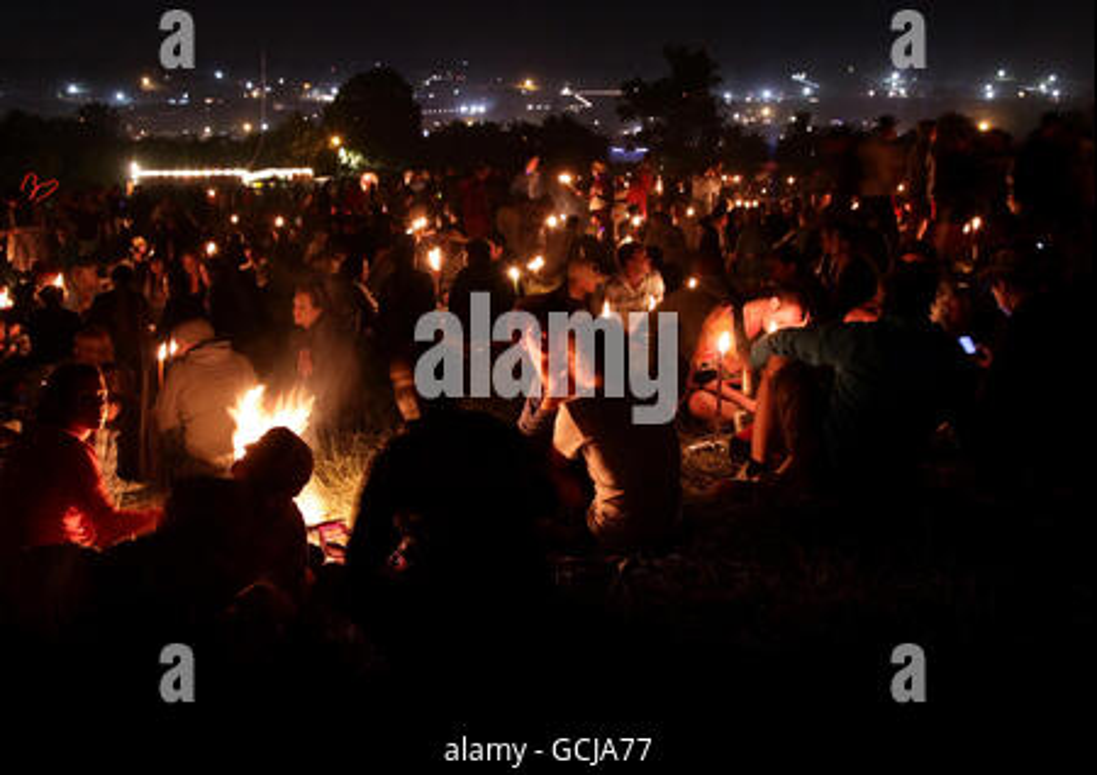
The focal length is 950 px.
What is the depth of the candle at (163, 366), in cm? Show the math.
Edge pixels: (162, 341), (163, 386)
Physical size ~ 31.8 cm
Size in the image = sqrt((163 - 162)**2 + (386 - 341)**2) = 45 px
Distance from the camera = focal length * physical size / size in the image = 950 * 31.8 / 45 = 671.3 cm
